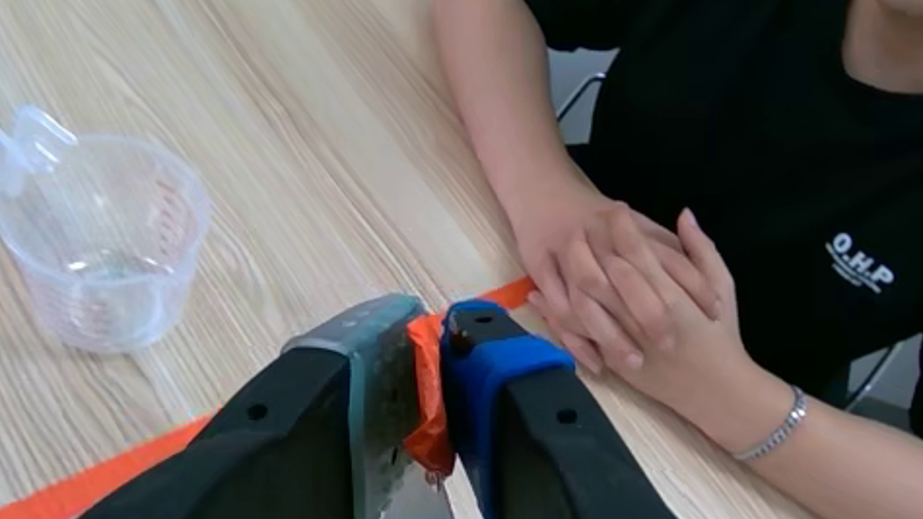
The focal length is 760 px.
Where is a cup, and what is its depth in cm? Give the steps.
Location: (98, 216)
Opposite edges: (46, 327), (105, 134)
Size in the image = √((105 - 46)² + (327 - 134)²) = 202 px
Actual size ≈ 10.3 cm
Depth = focal length × actual size / size in the image = 760 × 10.3 / 202 = 38.8 cm
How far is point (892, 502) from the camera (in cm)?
52.4
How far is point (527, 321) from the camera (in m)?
0.54
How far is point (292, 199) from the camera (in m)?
0.52
